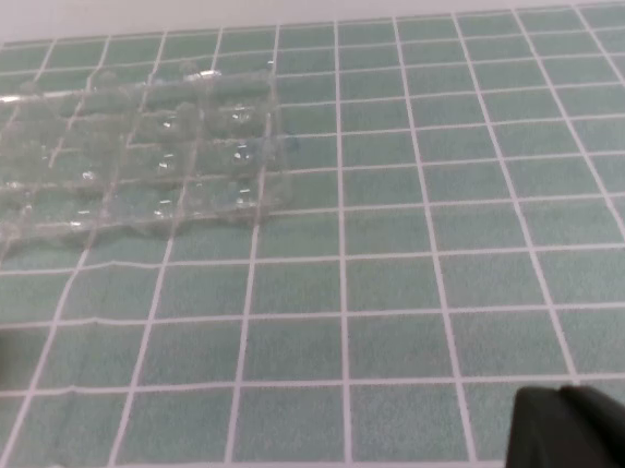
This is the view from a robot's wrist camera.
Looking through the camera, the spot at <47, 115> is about 475 millimeters away.
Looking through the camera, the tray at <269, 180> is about 412 millimeters away.
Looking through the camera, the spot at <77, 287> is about 352 millimeters away.
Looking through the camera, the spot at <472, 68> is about 495 millimeters away.
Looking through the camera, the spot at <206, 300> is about 341 millimeters away.
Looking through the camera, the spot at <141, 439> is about 284 millimeters away.
